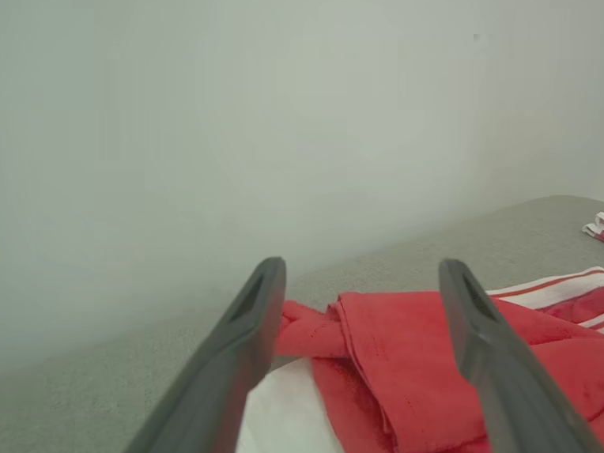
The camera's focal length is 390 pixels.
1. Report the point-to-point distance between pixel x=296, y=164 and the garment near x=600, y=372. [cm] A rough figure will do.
about 38 centimetres
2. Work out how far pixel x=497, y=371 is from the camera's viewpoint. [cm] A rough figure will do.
about 7 centimetres
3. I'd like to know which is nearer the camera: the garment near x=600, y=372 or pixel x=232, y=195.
the garment near x=600, y=372
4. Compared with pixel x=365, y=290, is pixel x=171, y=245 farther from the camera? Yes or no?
yes
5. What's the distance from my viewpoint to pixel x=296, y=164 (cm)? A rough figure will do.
about 49 centimetres
